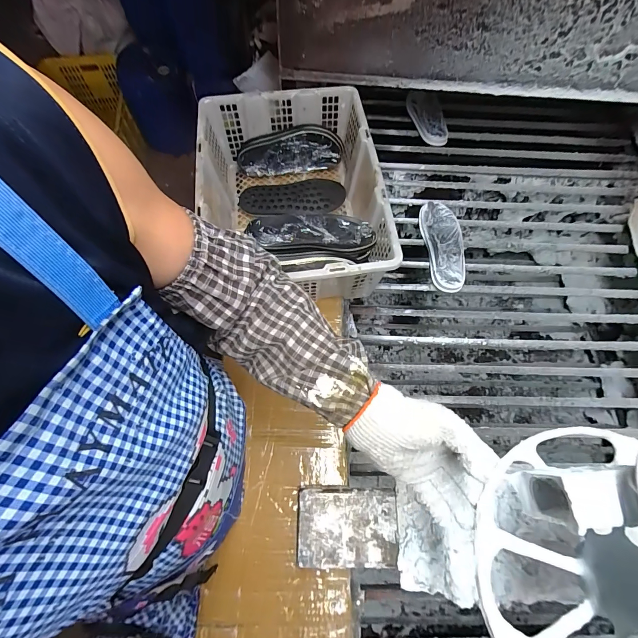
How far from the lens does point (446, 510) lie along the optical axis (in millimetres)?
361

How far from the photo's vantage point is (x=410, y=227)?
112.6 centimetres

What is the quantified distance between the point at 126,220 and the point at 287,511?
0.52 meters

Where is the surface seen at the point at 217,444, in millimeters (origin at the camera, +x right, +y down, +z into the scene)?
(-108, 134, 362)

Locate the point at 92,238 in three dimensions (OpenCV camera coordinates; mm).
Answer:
(-135, -48, 202)

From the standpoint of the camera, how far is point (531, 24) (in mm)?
673

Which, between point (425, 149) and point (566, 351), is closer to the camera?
point (425, 149)

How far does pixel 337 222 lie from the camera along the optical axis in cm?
67.3

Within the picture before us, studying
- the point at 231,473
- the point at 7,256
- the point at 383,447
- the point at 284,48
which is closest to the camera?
the point at 7,256

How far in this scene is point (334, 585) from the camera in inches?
21.00

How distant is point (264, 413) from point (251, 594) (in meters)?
0.27

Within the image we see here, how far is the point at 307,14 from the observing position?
684 millimetres

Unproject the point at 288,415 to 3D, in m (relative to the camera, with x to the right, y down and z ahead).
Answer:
(-0.057, 0.178, 0.626)

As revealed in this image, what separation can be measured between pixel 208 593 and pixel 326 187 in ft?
2.67

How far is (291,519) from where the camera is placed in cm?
56.3

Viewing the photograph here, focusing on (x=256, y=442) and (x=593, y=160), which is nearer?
(x=256, y=442)

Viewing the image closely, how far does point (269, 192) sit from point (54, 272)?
0.68 metres

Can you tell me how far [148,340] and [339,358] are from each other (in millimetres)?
179

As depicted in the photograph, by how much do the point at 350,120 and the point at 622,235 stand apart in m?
0.80

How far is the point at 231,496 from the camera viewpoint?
400 millimetres

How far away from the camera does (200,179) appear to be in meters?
0.66

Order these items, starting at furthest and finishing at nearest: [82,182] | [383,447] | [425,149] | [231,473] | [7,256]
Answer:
[425,149] → [231,473] → [383,447] → [82,182] → [7,256]

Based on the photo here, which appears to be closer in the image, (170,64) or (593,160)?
(593,160)
